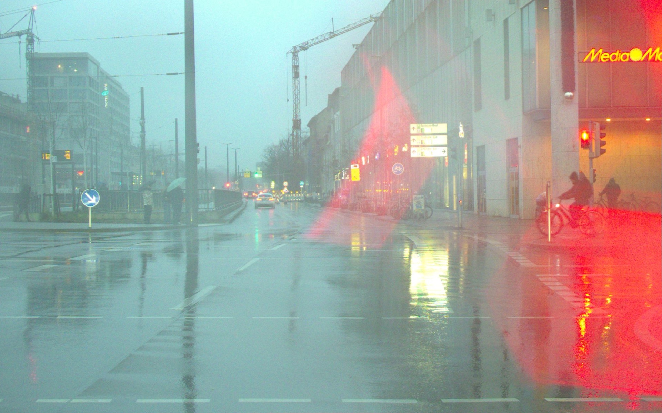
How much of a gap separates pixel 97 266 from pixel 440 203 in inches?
862

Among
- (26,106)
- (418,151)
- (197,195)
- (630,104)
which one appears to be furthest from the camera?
(418,151)

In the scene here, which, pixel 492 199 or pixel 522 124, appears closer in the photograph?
pixel 522 124

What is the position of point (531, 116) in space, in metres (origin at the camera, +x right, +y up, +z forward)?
(8.76, 3.67, 50.98)

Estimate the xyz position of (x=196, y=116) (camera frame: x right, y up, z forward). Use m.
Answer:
(-5.11, 3.29, 45.62)

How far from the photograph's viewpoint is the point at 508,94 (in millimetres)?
56155

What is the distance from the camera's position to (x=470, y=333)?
5640 cm

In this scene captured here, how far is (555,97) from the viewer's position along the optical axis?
48349 millimetres

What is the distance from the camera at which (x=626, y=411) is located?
7882mm

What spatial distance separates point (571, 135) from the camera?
148ft

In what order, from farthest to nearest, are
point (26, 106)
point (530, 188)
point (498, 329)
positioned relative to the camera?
point (498, 329) → point (530, 188) → point (26, 106)

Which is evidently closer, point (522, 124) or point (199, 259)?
point (199, 259)

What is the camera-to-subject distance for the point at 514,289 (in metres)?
56.4

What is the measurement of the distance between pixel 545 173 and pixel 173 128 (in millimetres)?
18434

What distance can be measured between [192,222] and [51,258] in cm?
927

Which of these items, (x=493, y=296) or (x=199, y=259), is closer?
(x=199, y=259)

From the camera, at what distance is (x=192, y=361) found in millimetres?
9938

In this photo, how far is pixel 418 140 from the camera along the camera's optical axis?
186 ft

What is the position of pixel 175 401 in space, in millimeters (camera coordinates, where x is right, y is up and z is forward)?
(-1028, -1329, 7918)

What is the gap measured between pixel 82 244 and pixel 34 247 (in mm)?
1552

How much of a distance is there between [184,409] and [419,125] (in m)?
54.6

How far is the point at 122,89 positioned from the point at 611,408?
3297 cm

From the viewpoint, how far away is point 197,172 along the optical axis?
45.5m
